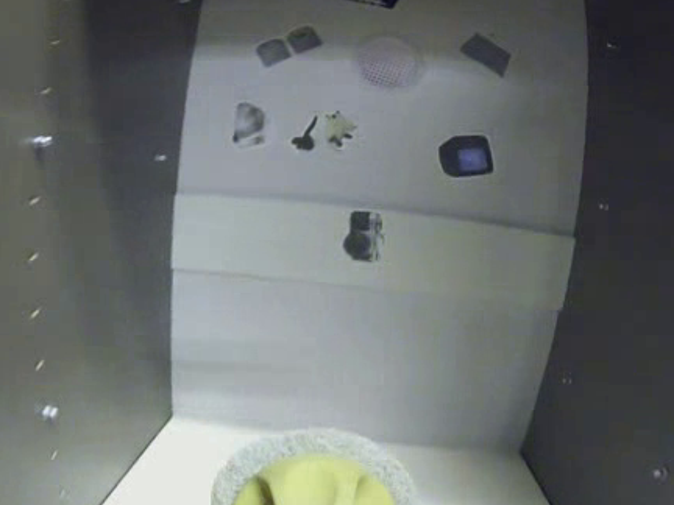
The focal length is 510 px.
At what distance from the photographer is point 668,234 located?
262 mm

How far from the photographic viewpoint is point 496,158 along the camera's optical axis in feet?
1.34

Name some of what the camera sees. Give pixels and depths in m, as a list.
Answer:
- cabinet [387, 229]: 0.422 m

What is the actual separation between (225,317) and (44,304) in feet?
0.70

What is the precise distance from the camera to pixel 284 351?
444 mm

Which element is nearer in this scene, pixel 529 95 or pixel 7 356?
pixel 7 356

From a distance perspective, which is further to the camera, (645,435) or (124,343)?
(124,343)

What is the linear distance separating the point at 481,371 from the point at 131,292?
305mm

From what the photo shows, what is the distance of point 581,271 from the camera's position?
387 millimetres

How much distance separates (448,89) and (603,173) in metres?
0.15

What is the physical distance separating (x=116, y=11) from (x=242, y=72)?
15.2 centimetres

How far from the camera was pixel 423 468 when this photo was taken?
39.8cm

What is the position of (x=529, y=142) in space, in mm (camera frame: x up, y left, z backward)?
(112, -160, -404)

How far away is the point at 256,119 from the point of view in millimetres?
419

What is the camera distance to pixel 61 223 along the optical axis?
0.836 feet

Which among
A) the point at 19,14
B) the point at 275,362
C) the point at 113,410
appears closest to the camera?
the point at 19,14

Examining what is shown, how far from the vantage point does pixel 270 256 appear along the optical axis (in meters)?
0.43

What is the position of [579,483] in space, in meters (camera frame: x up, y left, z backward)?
(-0.184, -0.181, -0.306)
